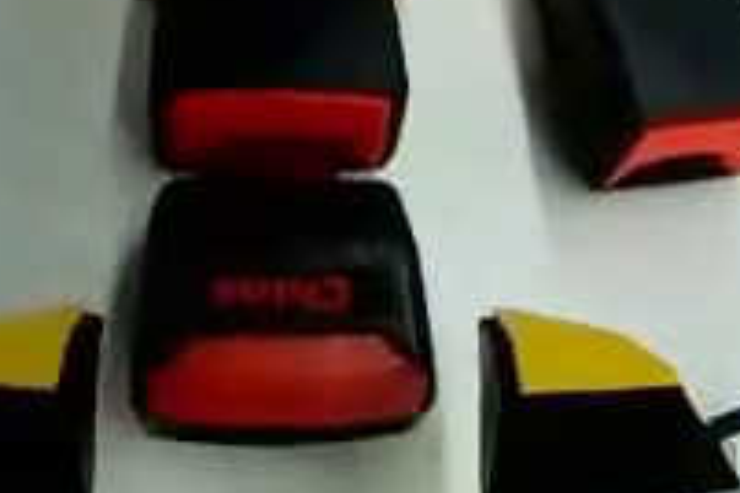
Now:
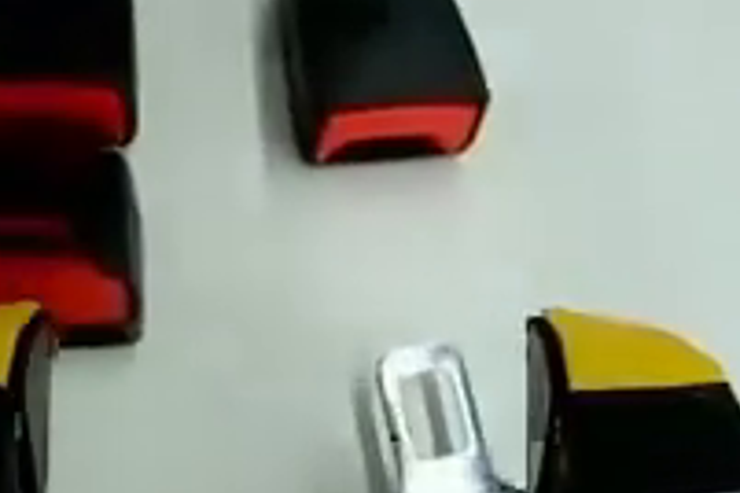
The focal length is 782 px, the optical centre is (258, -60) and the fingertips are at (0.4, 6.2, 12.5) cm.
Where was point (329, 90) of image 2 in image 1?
[632, 100]
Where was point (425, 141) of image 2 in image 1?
[715, 160]
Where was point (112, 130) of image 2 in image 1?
[365, 152]
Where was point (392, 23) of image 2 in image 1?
[681, 20]
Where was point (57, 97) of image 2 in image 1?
[298, 113]
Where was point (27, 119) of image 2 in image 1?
[261, 141]
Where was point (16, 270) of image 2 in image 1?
[283, 347]
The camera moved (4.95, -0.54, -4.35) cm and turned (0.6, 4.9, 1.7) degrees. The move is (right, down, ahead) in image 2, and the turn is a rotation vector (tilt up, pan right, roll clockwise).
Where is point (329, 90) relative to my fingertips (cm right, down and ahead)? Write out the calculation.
Match in image 1: (632, 100)
Lens distortion: too large to triangulate
Estimated depth ≈ 19.9 cm
Right of the camera = (x - centre x) · depth / focal length = (329 - 258) · 19.9 / 782 = 1.8 cm
Down from the camera = (y - centre y) · depth / focal length = (90 - (-60)) · 19.9 / 782 = 3.8 cm
From the fingertips = (right, down, depth) - fingertips = (1.8, 3.8, 19.9) - (0.4, 6.2, 12.5) = (1.4, -2.4, 7.4) cm
Is that point where the fingertips would close? no
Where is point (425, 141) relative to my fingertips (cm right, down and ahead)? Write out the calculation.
Match in image 1: (715, 160)
Lens distortion: too large to triangulate
Estimated depth ≈ 21.1 cm
Right of the camera ≈ 4.7 cm
Down from the camera ≈ 5.7 cm
From the fingertips = (right, down, depth) - fingertips = (4.7, 5.7, 21.1) - (0.4, 6.2, 12.5) = (4.3, -0.5, 8.6) cm
Is that point where the fingertips would close? no
